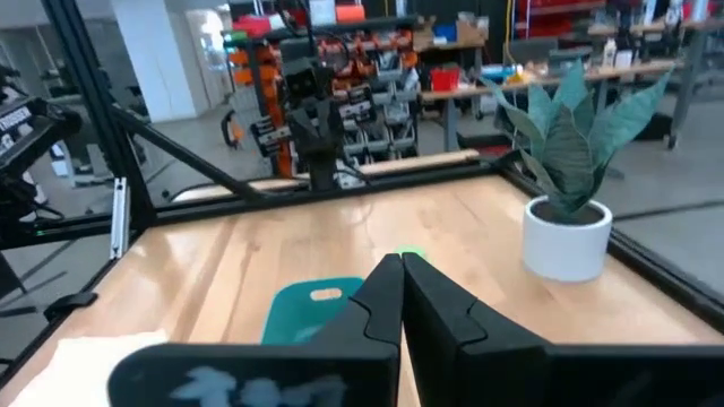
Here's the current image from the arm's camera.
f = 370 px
Find the depth of point x=88, y=173. Give it in metres. -> 2.77 m.
From the camera, how far is point x=75, y=204 in metres? -> 2.76 m.
distance from camera to point x=628, y=196 in metres? -> 2.29 m.
Say the depth of point x=40, y=18. Give it in metres. -> 3.81 m.
